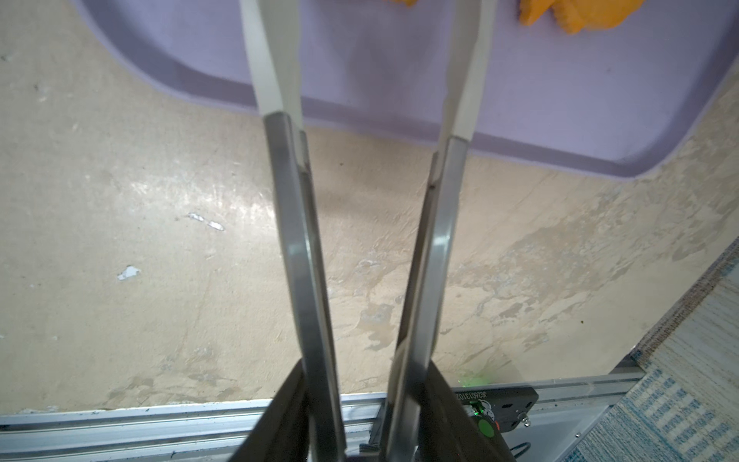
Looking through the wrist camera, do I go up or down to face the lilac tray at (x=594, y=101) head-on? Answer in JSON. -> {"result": "up"}
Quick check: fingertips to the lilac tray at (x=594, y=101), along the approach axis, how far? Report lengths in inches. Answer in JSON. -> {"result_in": 4.3}
